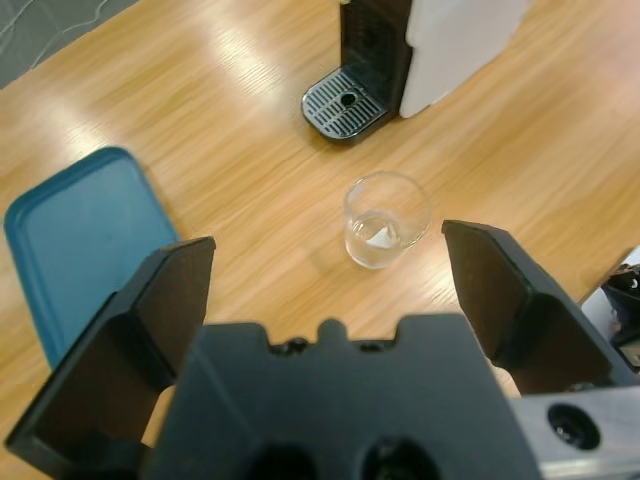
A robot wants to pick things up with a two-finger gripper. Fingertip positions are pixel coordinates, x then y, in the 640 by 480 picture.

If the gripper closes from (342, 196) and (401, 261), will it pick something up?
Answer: Yes

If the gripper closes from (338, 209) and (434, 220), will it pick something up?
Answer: Yes

